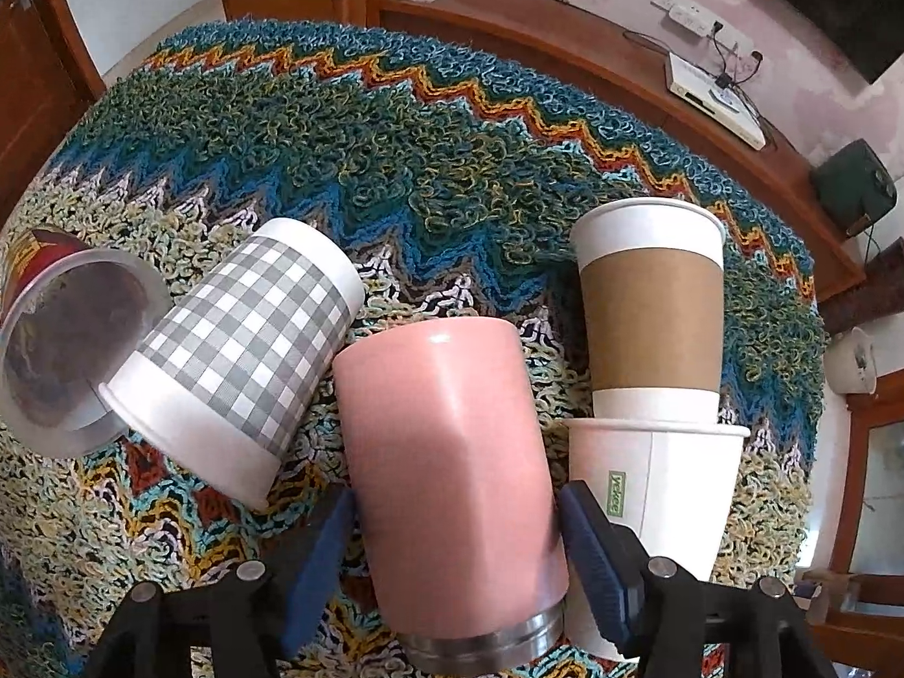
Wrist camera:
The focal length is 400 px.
**the pink tumbler, width
Report lengths in m.**
0.055

**between the grey checked paper cup at pixel (219, 385) and the brown-sleeved cup at pixel (647, 254) which is further from camera**
brown-sleeved cup

**What depth would a depth sensor at the camera report for the white paper cup at pixel (662, 478) in m?**
0.105

